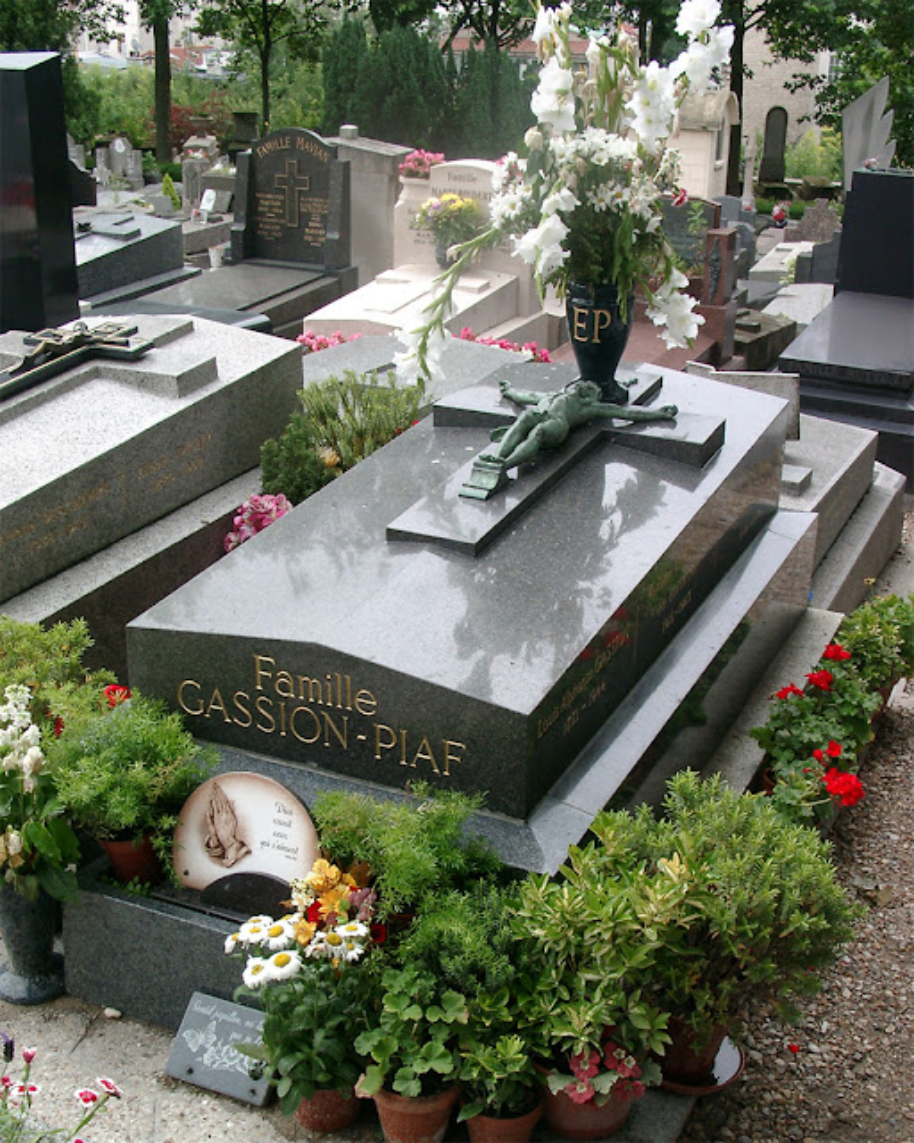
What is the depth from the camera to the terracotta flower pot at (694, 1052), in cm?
395.3
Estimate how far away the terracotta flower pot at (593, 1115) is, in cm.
370.1
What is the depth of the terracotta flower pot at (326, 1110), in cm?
381.8
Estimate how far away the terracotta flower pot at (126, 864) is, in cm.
429.7
